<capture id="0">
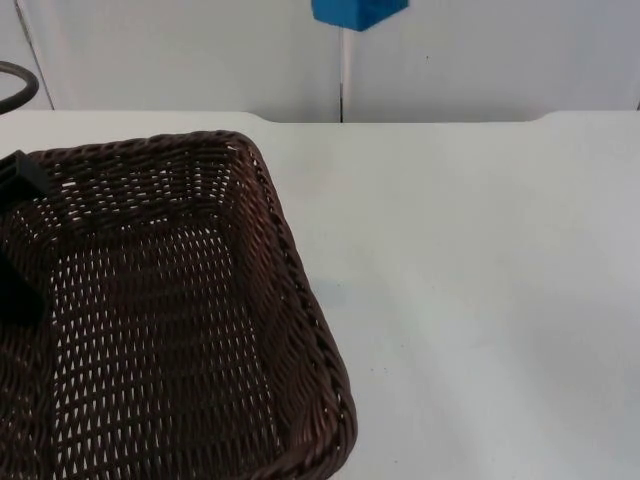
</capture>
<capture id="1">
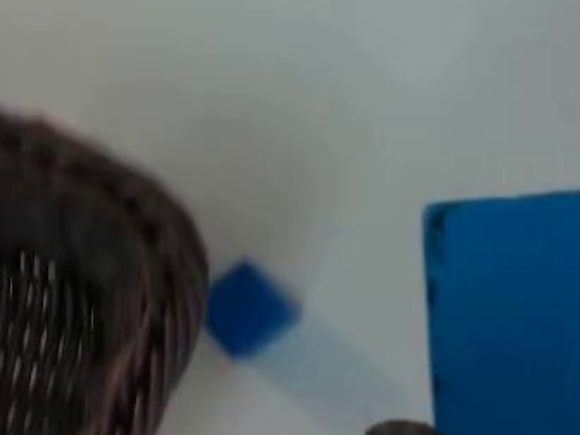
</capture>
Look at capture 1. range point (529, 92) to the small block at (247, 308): 0.146 m
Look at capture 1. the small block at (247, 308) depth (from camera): 0.408 m
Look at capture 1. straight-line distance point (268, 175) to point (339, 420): 0.105 m
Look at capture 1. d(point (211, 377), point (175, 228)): 0.128 m
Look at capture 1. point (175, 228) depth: 0.315 m
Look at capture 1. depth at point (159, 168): 0.449 m
